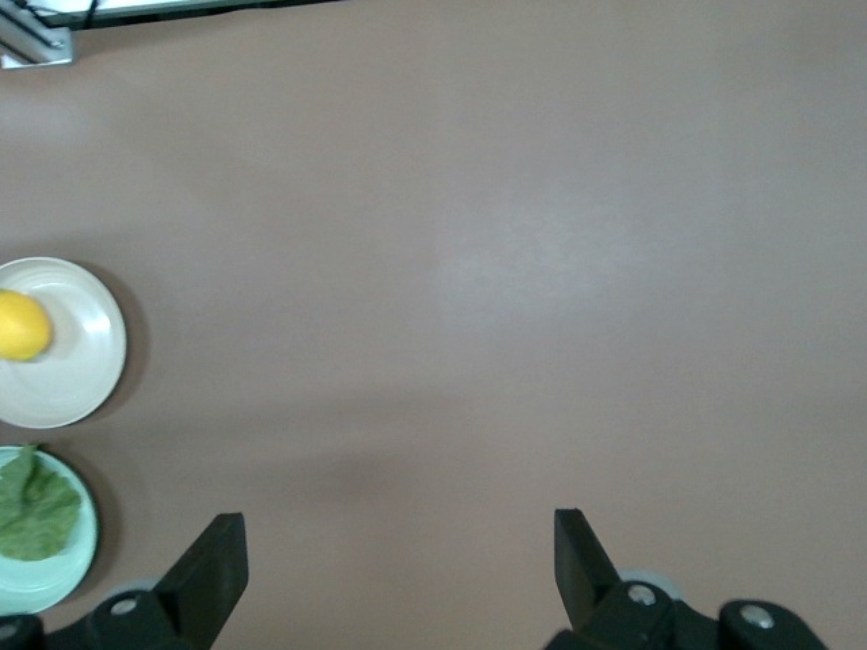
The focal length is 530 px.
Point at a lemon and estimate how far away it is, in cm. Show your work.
Pixel: (25, 325)
Opposite edges: (25, 295), (25, 360)
Span in the image = 360 - 295 = 65 px
True span ≈ 7.3 cm
Depth = focal length * true span / span in the image = 530 * 7.3 / 65 = 59.5 cm
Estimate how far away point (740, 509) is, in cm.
60.5
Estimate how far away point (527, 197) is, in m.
0.603
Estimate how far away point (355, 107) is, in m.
0.607
